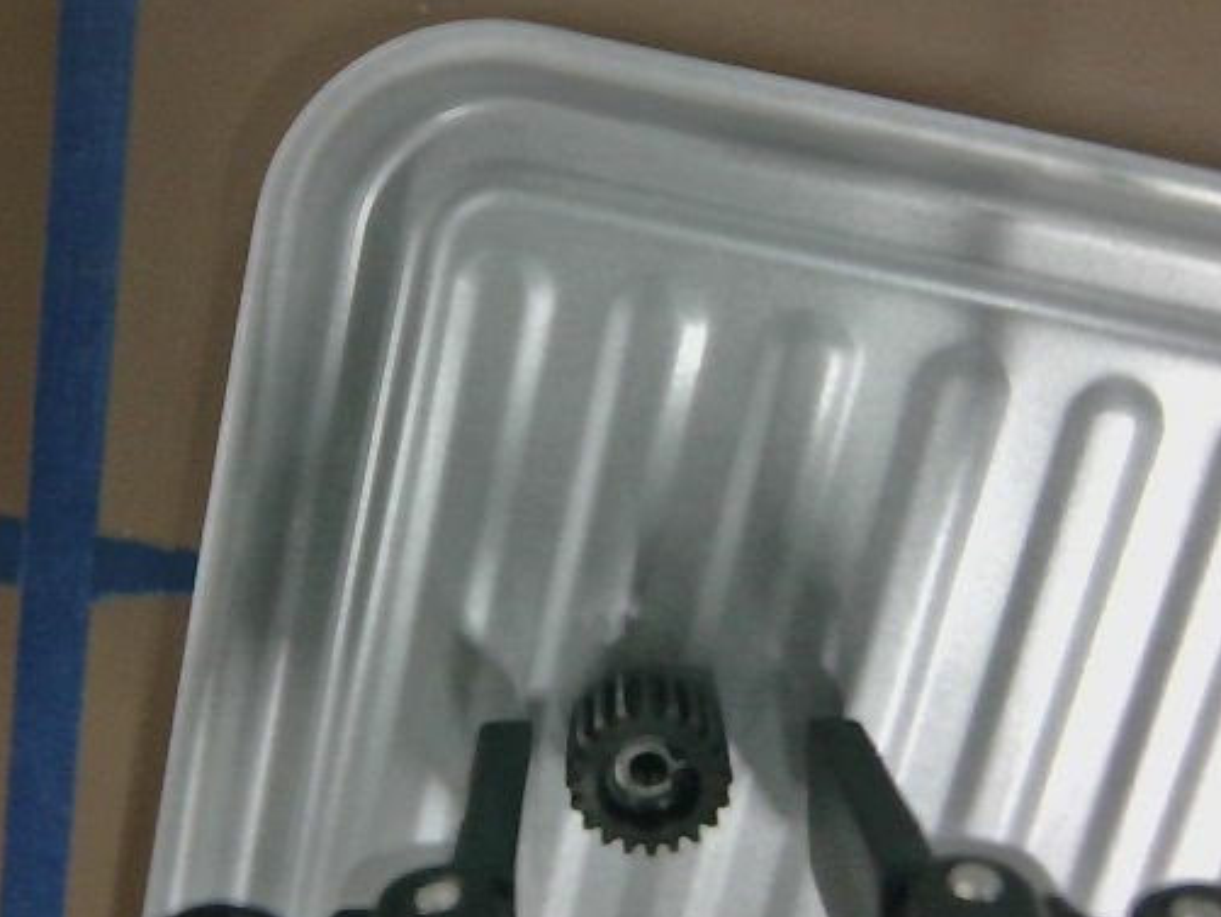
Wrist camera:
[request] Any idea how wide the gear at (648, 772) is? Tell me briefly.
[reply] For the gear at (648, 772), the width is 0.8 inches.
